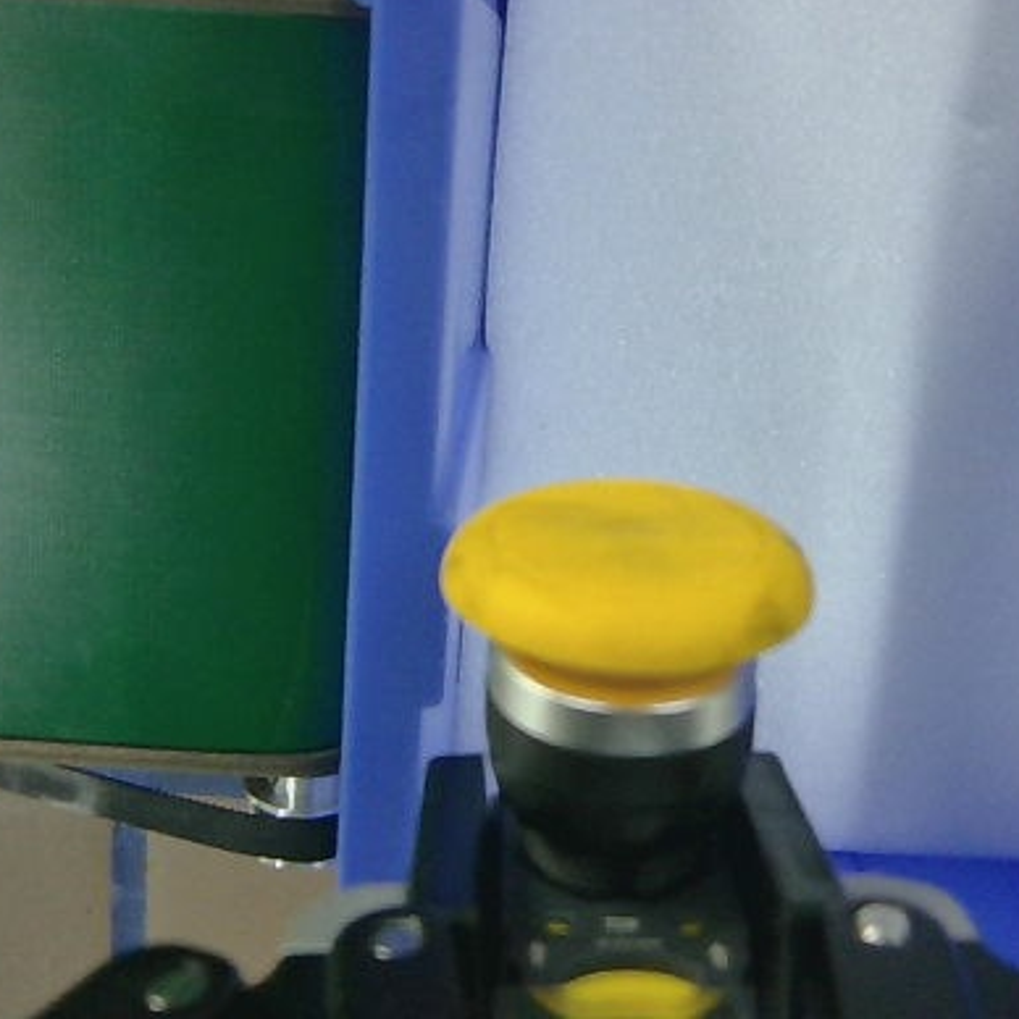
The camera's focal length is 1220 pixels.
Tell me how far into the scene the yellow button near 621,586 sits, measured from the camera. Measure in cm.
Depth: 13.3 centimetres.
